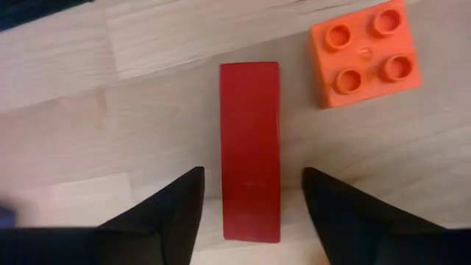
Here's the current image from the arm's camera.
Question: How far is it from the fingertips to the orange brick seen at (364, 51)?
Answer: About 6.5 cm.

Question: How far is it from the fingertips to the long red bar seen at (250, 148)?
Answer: About 2.4 cm.

